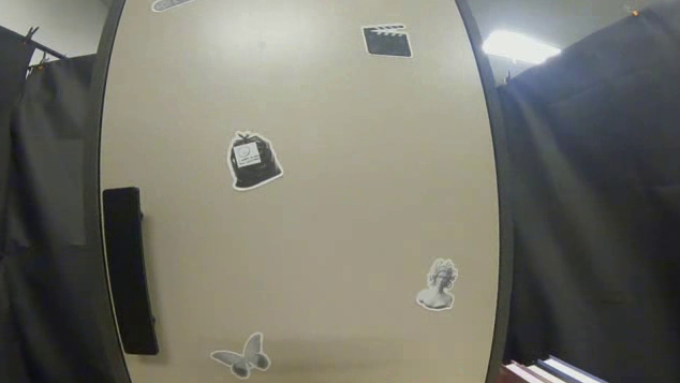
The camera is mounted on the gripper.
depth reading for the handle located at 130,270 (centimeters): 22.5
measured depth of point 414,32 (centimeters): 29.9
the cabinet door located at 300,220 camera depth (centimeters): 26.7
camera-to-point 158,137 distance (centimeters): 25.4
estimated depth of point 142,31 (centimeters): 25.8
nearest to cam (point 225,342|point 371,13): point 225,342
